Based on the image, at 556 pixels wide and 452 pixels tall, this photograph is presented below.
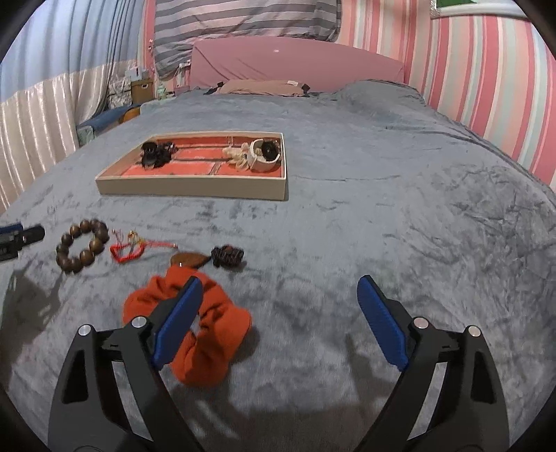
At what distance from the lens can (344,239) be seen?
0.245 meters

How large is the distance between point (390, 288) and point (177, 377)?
0.207 meters

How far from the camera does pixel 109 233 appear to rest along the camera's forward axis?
8.56 inches

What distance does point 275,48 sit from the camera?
1.418m

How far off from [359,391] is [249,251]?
0.171m

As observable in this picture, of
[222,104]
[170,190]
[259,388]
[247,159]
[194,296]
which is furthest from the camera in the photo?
[222,104]

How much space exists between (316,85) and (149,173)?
5.635 ft

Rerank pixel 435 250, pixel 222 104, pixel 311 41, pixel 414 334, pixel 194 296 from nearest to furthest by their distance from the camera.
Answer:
1. pixel 414 334
2. pixel 194 296
3. pixel 435 250
4. pixel 222 104
5. pixel 311 41

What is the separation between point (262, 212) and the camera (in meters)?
0.274

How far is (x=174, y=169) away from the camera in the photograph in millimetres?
360

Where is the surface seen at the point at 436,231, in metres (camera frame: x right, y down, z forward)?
(0.240, 0.015, 0.260)

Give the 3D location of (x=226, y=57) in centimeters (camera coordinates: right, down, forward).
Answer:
(-45.9, -144.9, 146.5)

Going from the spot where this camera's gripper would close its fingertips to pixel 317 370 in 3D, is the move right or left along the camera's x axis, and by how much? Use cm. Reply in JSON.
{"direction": "right", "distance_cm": 2.9}

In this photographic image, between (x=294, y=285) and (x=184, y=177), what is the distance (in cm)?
20.1

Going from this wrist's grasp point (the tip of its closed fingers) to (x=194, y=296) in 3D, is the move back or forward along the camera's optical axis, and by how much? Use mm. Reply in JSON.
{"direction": "back", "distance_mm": 30}

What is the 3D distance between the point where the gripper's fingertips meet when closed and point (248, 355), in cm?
7.1

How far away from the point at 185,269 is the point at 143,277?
0.210 ft

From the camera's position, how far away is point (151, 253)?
0.201 metres

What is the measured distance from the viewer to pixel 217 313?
13.5 cm

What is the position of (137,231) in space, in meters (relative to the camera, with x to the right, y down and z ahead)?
(-0.175, 0.013, 0.225)

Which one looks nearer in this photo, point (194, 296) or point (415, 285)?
point (194, 296)

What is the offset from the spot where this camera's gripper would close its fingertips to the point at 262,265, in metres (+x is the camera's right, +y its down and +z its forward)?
(-0.016, 0.007, 0.080)

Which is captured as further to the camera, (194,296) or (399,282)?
(399,282)

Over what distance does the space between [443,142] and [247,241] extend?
61.7 cm

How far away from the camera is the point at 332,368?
135 mm

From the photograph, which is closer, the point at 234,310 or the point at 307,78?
the point at 234,310

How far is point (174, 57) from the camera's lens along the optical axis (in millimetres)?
1449
